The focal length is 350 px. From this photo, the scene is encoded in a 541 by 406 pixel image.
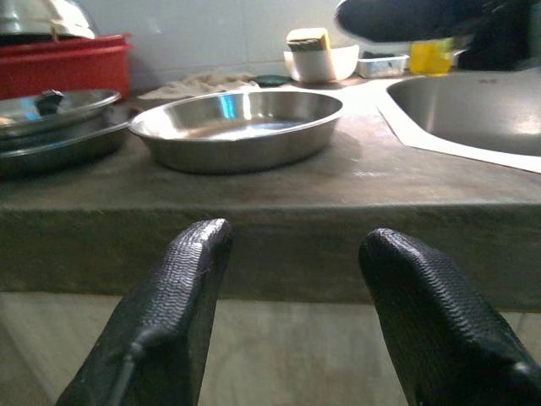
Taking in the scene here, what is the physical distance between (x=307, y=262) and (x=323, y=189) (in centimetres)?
4.9

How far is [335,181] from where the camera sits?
236 millimetres

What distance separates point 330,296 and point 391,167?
10.2cm

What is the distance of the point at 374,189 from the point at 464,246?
6.2 cm

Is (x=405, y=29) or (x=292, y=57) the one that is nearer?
(x=405, y=29)

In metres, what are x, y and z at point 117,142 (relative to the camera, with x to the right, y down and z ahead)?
(-0.154, -0.058, 0.332)

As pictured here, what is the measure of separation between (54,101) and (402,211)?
0.860 ft

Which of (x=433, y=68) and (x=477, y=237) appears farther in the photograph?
(x=433, y=68)

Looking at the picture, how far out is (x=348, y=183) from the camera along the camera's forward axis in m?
0.23

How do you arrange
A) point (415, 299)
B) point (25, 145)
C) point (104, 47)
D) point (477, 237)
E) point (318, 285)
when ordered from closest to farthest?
point (415, 299), point (477, 237), point (318, 285), point (25, 145), point (104, 47)

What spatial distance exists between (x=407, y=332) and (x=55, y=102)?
0.958 ft

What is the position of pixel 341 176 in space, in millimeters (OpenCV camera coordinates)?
(46, -18, 242)

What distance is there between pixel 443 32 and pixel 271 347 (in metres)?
0.27

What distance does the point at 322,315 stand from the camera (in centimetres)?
28.0

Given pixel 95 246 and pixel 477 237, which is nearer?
pixel 477 237

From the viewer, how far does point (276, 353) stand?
311 millimetres

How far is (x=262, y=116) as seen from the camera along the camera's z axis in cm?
37.5

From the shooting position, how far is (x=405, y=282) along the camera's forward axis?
3.04 inches

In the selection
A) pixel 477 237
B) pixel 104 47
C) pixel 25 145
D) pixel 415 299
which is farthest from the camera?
pixel 104 47

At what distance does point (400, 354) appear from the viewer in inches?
3.07

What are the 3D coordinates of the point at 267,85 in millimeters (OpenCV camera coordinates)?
(-15, -225, 659)

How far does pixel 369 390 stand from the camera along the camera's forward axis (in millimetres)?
320

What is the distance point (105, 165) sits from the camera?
1.018ft
